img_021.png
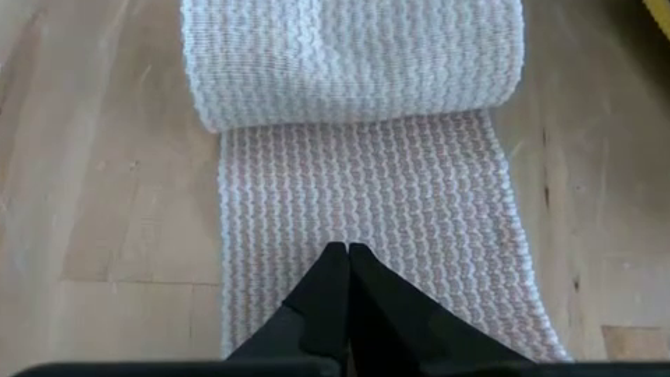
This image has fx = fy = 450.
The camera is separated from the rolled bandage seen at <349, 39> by 10.1 centimetres.
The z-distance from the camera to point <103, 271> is 10.4 centimetres.
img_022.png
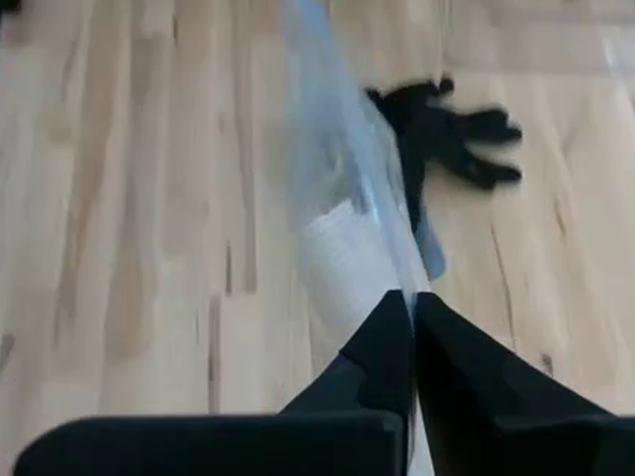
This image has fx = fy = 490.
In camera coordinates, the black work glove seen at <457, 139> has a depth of 44.8 centimetres.
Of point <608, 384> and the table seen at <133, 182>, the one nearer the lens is point <608, 384>.
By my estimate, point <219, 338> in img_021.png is 10.0 centimetres from the camera.
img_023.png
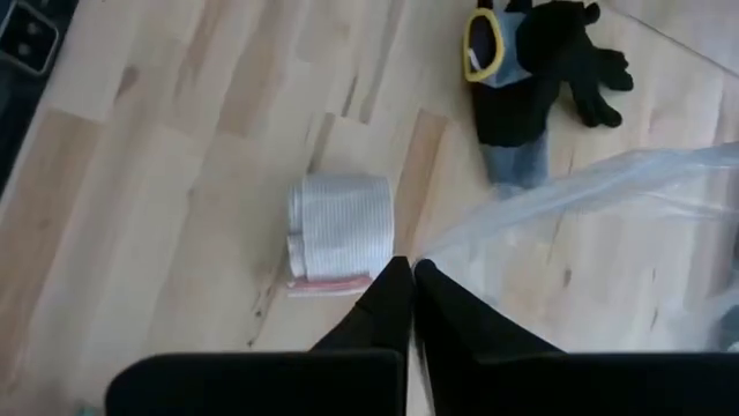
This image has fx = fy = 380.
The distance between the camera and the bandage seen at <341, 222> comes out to 31.1 centimetres.
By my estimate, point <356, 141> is 36.2 centimetres from the camera.
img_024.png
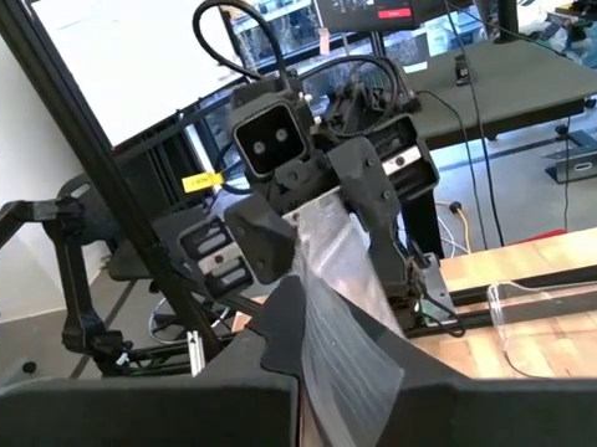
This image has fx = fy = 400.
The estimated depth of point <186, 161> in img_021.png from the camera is 11.5 centimetres.
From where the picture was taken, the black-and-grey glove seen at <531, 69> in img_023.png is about 34.0 centimetres away.
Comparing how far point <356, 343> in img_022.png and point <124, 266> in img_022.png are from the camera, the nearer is point <356, 343> in img_022.png.
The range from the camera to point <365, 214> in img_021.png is 11.1 centimetres.
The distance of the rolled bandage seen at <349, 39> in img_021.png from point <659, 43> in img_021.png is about 9.5 centimetres.
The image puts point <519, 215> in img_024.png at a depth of 215.2 centimetres.
